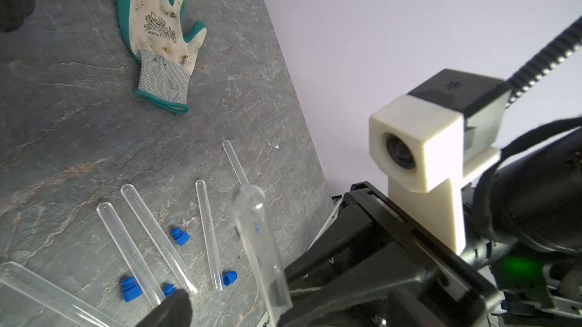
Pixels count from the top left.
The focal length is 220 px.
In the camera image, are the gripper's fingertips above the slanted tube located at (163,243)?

No.

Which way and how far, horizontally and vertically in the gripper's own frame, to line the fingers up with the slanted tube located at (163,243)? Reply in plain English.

The gripper should go 14.5cm to the left and 10.1cm down.

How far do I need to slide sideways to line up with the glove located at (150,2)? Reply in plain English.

Should be 18.5cm to the left.

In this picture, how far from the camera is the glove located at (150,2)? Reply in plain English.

The glove located at (150,2) sits about 30.7cm away.

